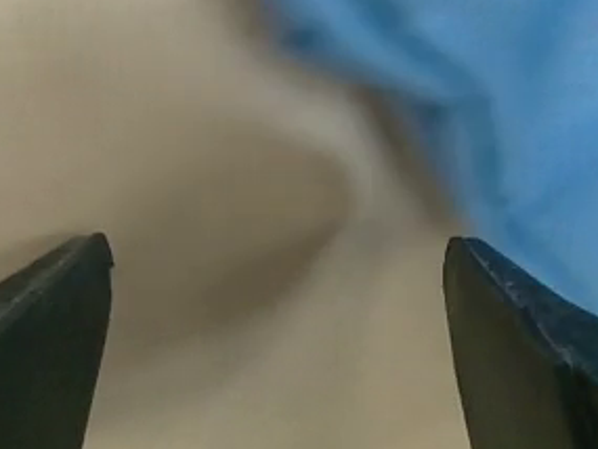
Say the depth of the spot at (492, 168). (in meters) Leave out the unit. 0.164
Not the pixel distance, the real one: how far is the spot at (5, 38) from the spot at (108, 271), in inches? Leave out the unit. 1.9
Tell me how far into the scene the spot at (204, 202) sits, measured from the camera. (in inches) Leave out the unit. 6.5
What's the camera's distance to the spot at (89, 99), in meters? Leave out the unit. 0.153
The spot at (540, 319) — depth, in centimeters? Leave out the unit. 10.7
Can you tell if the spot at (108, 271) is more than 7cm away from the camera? Yes.
